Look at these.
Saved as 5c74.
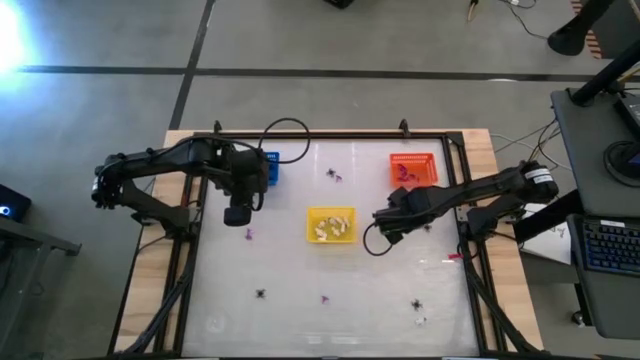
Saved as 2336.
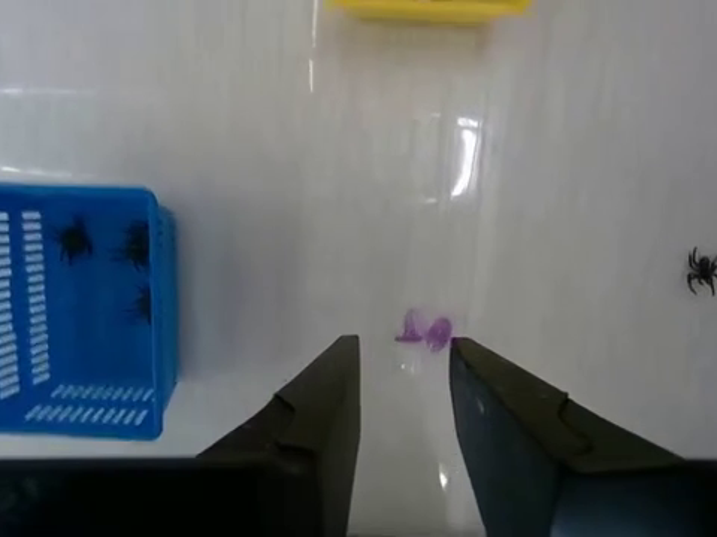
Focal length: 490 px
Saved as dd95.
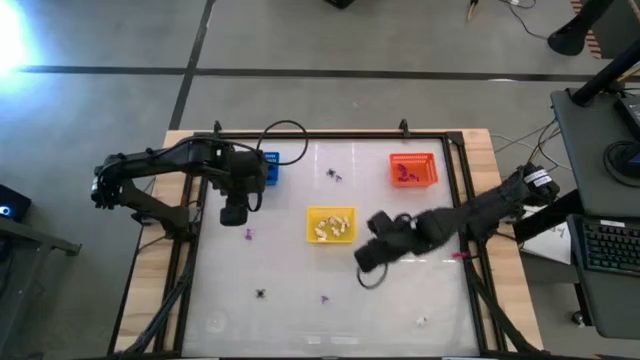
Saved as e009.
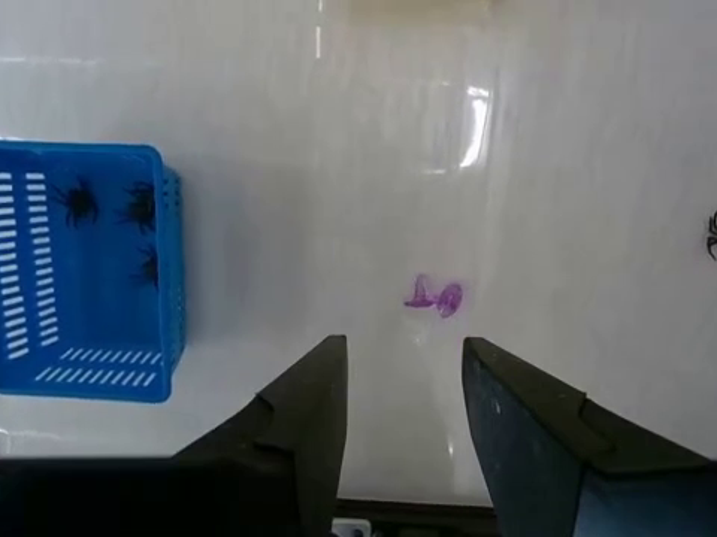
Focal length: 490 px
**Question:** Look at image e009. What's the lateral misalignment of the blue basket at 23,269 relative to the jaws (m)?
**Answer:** Left: 0.228 m

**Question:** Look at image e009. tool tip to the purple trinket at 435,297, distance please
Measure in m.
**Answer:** About 0.224 m

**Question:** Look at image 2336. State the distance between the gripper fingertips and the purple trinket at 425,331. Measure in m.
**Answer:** About 0.229 m

